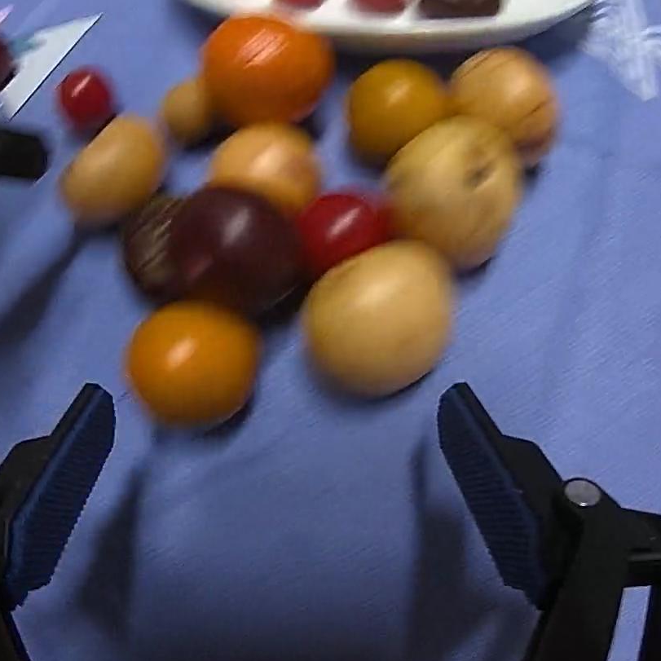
**Question:** If you had to point to where the orange fruit seen at [194, 362] isn't, would you point right or left of centre?
**Answer:** right

**Question:** To make space for a caption beside the orange fruit seen at [194, 362], away from the yellow fruit seen at [378, 319], should the image be padded on the left or right edge?
**Answer:** left

